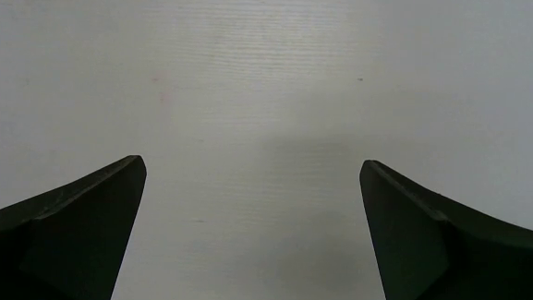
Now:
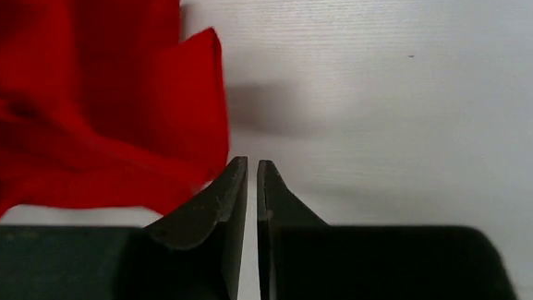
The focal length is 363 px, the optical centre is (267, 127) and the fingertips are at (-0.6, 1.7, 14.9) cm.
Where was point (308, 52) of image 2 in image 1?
[261, 70]
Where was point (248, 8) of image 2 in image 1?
[200, 23]
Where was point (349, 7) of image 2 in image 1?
[302, 29]
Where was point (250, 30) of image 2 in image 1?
[202, 45]
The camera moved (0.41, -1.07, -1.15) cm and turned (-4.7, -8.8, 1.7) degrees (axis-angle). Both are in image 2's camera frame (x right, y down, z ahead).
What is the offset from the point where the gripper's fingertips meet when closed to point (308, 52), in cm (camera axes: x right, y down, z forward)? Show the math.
Match in image 1: (261, 70)
Lens distortion: small
Without the rotation = (261, 70) rotated by (4.7, 8.8, -1.7) degrees = (315, 38)
Disparity in y = 38 - 52 = -14 px
Pixels from centre = 38 - 127 = -89 px
Depth = (focal length · move down - pixels from centre · move ahead) / disparity = (363 · (-1.07) - (-89) · (-1.15)) / (-14) = (-388.41 - 102.35) / (-14) = -490.76 / (-14) = 35.1 cm
Right of the camera = (x - centre x) · depth / focal length = (308 - 267) · 35.1 / 363 = 4.0 cm
Down from the camera = (y - centre y) · depth / focal length = (52 - 127) · 35.1 / 363 = -7.3 cm
Offset = (right, down, depth) - fingertips = (4.0, -7.3, 35.1) - (-0.6, 1.7, 14.9) = (4.6, -9.0, 20.2) cm
If I closed now, would that point be between the fingertips? no
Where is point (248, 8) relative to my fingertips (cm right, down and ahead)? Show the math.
Match in image 1: (200, 23)
Lens distortion: small
Without the rotation = (200, 23) rotated by (4.7, 8.8, -1.7) degrees = (252, -7)
Disparity in y = -7 - 8 = -15 px
Pixels from centre = -7 - 127 = -134 px
Depth = (focal length · move down - pixels from centre · move ahead) / disparity = (363 · (-1.07) - (-134) · (-1.15)) / (-15) = (-388.41 - 154.1) / (-15) = -542.51 / (-15) = 36.2 cm
Right of the camera = (x - centre x) · depth / focal length = (248 - 267) · 36.2 / 363 = -1.9 cm
Down from the camera = (y - centre y) · depth / focal length = (8 - 127) · 36.2 / 363 = -11.9 cm
Offset = (right, down, depth) - fingertips = (-1.9, -11.9, 36.2) - (-0.6, 1.7, 14.9) = (-1.3, -13.6, 21.3) cm
If I closed now, would that point be between the fingertips? no
